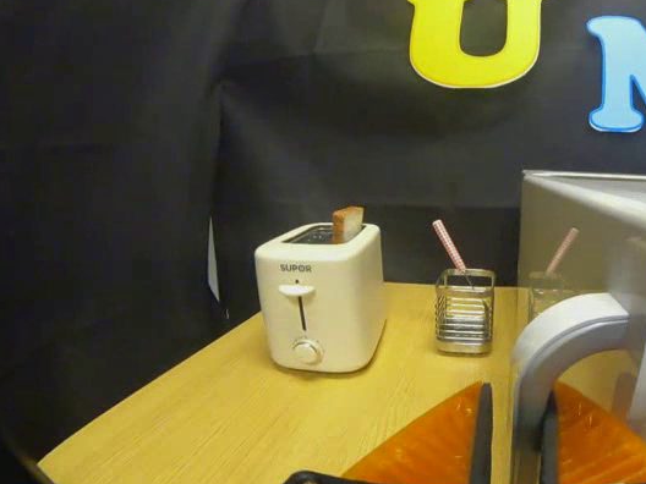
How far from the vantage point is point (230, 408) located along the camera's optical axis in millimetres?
389

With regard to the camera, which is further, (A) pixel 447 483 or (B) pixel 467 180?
(B) pixel 467 180

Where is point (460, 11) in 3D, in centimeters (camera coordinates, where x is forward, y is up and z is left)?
(67.1, 55.0, -22.6)

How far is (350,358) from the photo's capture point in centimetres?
44.0

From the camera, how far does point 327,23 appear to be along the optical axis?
797mm

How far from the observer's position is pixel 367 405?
377mm

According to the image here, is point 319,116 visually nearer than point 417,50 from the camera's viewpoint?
No

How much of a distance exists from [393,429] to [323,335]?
0.456ft

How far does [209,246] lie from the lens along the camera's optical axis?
3.174ft

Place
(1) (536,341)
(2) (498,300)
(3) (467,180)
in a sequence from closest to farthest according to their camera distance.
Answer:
1. (1) (536,341)
2. (2) (498,300)
3. (3) (467,180)

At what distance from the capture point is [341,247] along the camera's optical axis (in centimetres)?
44.1

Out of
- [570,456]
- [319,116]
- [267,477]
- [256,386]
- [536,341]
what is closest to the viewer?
[570,456]

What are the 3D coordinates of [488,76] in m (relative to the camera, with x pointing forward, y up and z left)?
(0.664, 0.372, -0.291)

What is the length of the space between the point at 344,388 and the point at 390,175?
50.6 centimetres

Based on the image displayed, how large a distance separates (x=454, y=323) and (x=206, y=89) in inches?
31.07

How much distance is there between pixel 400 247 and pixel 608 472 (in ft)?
2.427

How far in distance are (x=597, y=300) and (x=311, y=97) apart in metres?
0.822

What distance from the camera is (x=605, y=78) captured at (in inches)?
21.80

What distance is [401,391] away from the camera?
39.5 centimetres

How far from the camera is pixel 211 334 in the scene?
941 millimetres

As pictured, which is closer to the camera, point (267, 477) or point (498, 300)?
point (267, 477)

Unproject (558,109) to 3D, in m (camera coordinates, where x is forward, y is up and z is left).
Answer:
(0.611, 0.292, -0.416)

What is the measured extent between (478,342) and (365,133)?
53.0 cm
